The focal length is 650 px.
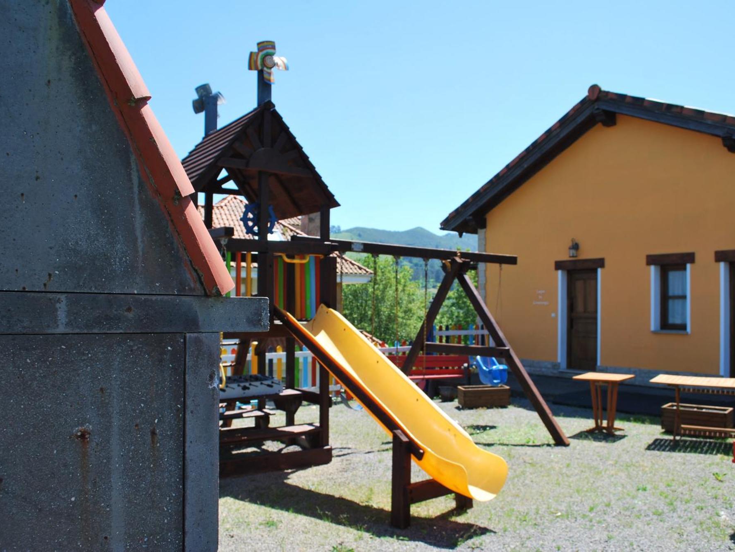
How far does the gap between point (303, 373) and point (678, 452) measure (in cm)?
623

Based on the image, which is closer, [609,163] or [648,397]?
[648,397]

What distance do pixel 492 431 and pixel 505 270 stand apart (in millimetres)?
7009

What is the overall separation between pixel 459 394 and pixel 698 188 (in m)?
5.90

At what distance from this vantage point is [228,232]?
6.03 m

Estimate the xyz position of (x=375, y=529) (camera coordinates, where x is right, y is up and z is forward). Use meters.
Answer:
(0.06, -1.93, 4.99)

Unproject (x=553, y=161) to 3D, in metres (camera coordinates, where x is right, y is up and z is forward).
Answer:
(4.19, 2.57, 14.61)

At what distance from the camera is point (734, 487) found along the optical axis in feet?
19.6

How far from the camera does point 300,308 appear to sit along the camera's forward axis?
7.68m

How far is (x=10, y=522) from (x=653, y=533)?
14.4 ft

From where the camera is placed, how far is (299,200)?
7604 mm

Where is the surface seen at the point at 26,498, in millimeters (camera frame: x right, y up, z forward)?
(-1122, -731, 2182)

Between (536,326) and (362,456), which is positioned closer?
(362,456)

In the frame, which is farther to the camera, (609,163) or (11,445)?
(609,163)

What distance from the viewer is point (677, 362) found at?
1220 centimetres

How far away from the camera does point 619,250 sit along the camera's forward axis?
13153mm

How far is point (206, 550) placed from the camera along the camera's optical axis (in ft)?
8.32

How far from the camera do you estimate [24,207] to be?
220 cm

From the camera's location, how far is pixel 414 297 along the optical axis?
64343mm

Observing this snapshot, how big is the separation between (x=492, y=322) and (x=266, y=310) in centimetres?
639

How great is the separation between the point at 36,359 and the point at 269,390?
4.99 m

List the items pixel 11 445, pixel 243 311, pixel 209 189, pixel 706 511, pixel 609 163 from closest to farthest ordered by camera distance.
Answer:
pixel 11 445 → pixel 243 311 → pixel 706 511 → pixel 209 189 → pixel 609 163

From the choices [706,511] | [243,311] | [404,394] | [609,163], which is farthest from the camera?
[609,163]
